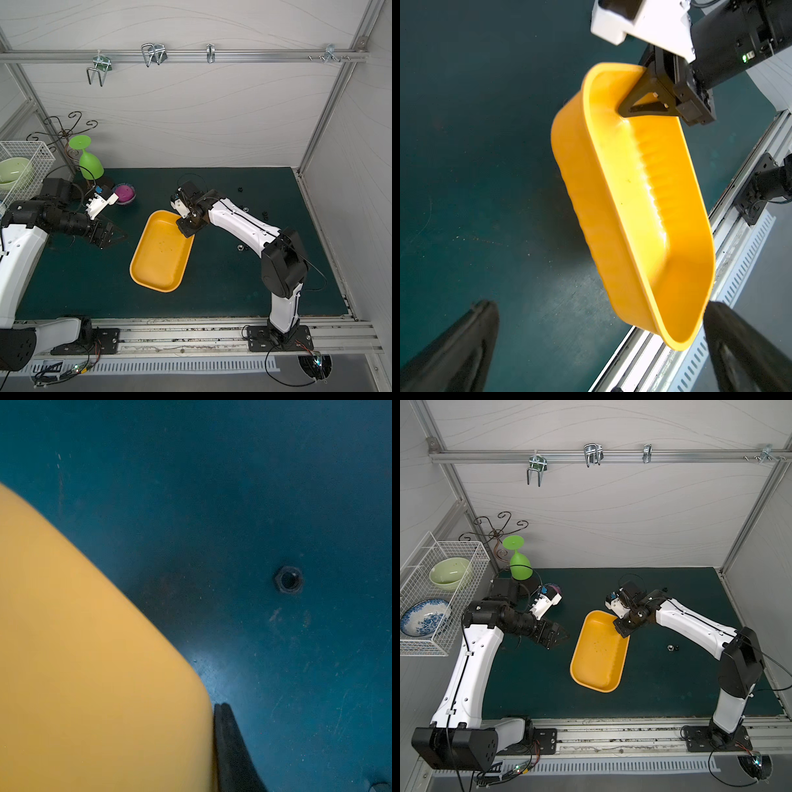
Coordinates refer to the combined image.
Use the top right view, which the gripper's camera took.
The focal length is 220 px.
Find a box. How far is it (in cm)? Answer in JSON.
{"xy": [630, 204], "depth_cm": 28.1}
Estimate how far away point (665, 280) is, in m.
0.28
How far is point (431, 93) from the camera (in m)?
0.32
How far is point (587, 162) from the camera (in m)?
0.17
